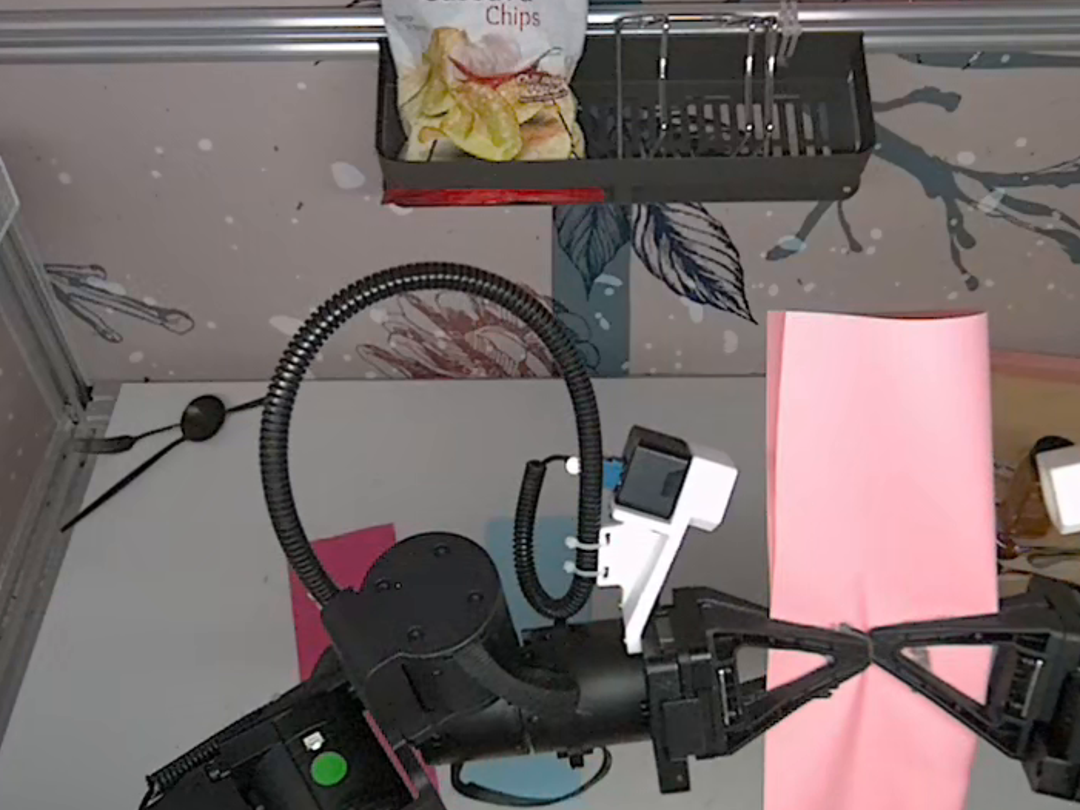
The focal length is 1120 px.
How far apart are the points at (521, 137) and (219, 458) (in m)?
0.505
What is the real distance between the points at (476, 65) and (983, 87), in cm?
49.7
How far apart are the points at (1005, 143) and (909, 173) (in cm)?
9.3
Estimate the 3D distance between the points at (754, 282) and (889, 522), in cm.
76.2
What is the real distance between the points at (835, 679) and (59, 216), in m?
0.936
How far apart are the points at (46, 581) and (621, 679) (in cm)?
79.1
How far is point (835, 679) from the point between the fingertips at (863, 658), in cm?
1.6
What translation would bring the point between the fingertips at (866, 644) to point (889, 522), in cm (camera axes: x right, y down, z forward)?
0.2, -5.7, -2.8
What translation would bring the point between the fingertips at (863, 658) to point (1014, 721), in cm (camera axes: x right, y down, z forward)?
6.1, 2.5, -1.7
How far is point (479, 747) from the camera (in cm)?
49.8
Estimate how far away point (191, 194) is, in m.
1.097
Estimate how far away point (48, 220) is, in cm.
111.8
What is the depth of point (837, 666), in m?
0.507
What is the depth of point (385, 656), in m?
0.428
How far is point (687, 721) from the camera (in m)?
0.463
